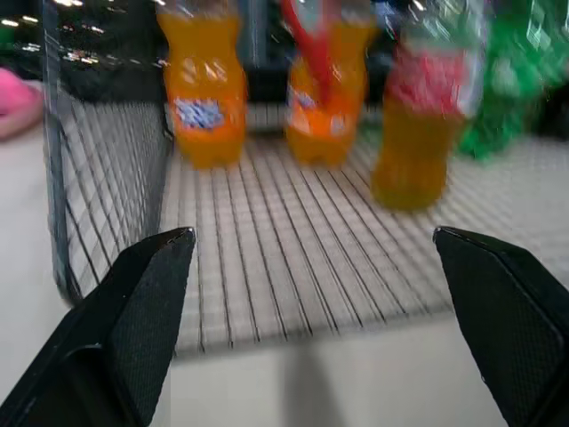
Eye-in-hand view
How far is the surface at (x=37, y=326) from where the picture was taken in centimetres? Just the number.

15.5

Would the surface at (x=37, y=330) be farther from the viewpoint than the surface at (x=128, y=261)? (yes/no)

Yes.

Estimate, in the real 3D scene, the distance from the surface at (x=188, y=261) to the surface at (x=537, y=322). Answer in centimetres. Just the number.

7.9

is the surface at (x=224, y=104) closer than 40 centimeters to the camera
(yes/no)

Yes.

